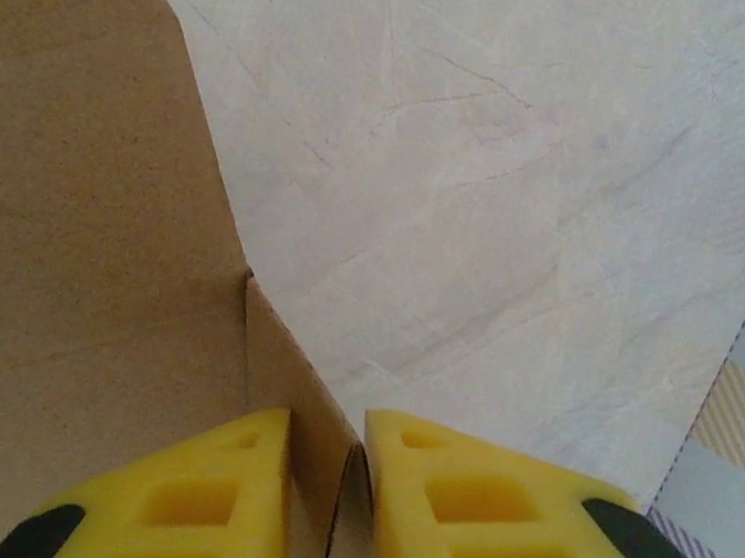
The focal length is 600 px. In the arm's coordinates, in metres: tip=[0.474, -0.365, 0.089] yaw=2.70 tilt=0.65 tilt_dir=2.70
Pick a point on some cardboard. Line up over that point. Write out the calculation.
Cardboard: at (44, 245)
Going straight down, the gripper lands at: (271, 382)
Offset right in the picture ≈ -0.023 m
Offset up in the picture ≈ 0.017 m
Picture right, in the arm's axes = (cos(yaw), sin(yaw)) = (cos(2.70), sin(2.70)) = (-0.904, 0.427)
Picture up, in the arm's axes = (-sin(yaw), cos(yaw)) = (-0.427, -0.904)
Move = offset right * picture right + offset up * picture up = -0.023 * (-0.904, 0.427) + 0.017 * (-0.427, -0.904) = (0.014, -0.025) m
Goal = tip + move = (0.474, -0.365) + (0.014, -0.025) = (0.488, -0.390) m
Distance to move = sqrt(0.014^2 + (-0.025)^2) = 0.029 m
Lined up already (within 0.02 m)? 0.029 >= 0.02, so no
